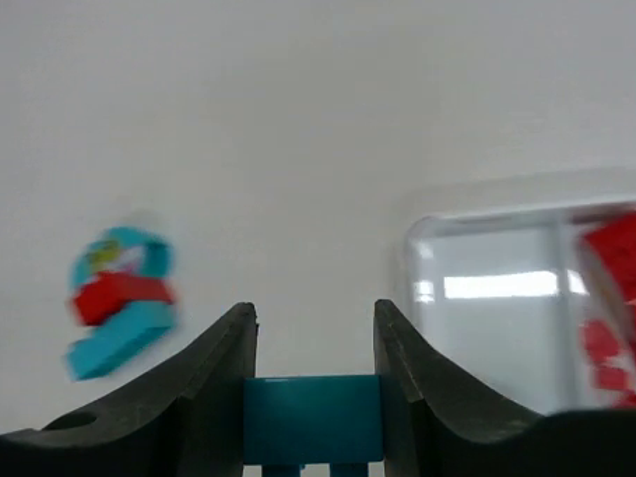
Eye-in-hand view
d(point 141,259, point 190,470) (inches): 12
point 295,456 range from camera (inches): 4
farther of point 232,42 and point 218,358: point 232,42
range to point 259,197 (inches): 15
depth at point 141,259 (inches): 15
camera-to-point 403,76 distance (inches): 14
